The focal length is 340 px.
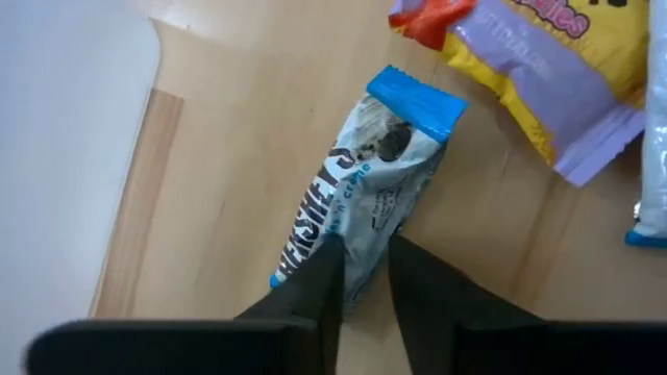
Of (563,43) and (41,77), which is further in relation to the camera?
(41,77)

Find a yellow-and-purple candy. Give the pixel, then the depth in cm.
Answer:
[564,72], 8.3 cm

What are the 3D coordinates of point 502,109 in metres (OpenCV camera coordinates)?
(0.050, -0.024, 0.101)

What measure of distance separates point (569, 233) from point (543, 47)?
5.2cm

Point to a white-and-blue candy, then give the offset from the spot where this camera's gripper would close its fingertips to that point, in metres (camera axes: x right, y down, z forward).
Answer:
(364, 188), offset (-0.002, -0.020, -0.015)

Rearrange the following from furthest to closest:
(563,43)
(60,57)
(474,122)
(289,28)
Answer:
(60,57), (289,28), (474,122), (563,43)

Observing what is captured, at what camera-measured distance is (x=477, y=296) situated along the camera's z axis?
0.066 meters

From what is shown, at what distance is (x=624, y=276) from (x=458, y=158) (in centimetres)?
5.5

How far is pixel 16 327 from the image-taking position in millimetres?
188

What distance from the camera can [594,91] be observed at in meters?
0.083

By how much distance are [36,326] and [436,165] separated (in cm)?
22.6

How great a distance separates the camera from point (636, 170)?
0.090 metres

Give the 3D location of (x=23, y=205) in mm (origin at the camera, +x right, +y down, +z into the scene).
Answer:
(-173, 8, 184)

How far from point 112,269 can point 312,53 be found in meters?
0.139

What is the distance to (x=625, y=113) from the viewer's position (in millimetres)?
83

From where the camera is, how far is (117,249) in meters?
0.161

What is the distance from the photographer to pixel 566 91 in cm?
8.4

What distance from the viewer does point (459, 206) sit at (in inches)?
4.20

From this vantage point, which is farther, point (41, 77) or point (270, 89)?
point (41, 77)
